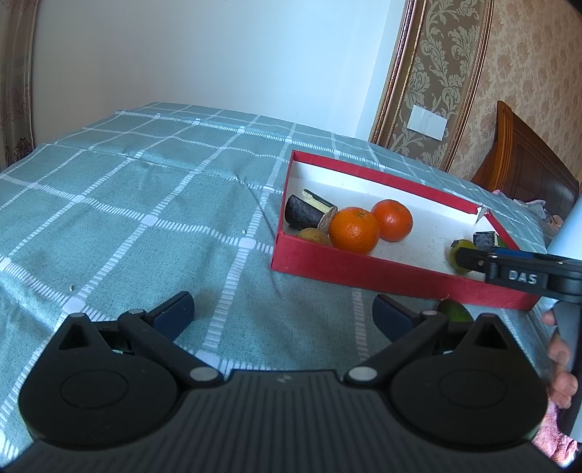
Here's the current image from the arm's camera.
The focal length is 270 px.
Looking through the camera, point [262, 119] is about 575 millimeters away.
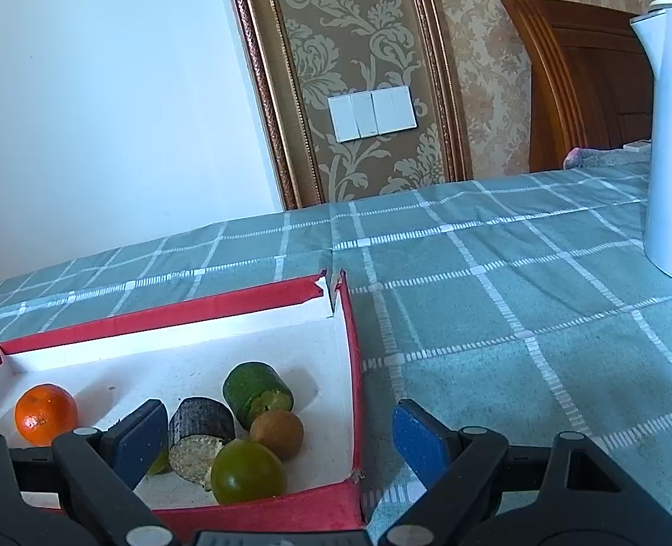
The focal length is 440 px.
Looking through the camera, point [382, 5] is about 762 millimeters away.
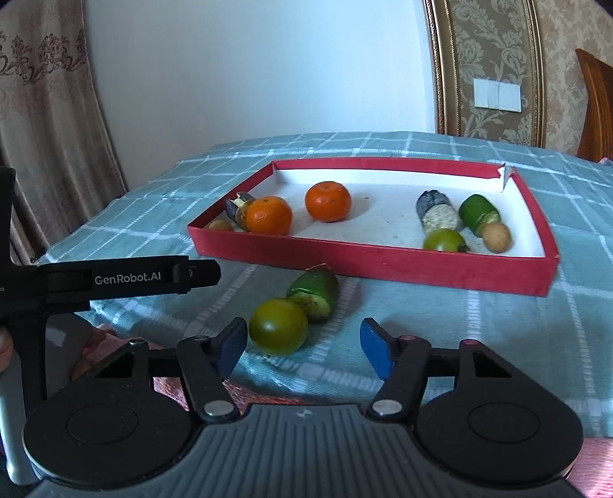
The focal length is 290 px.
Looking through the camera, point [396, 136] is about 546 millimeters away.
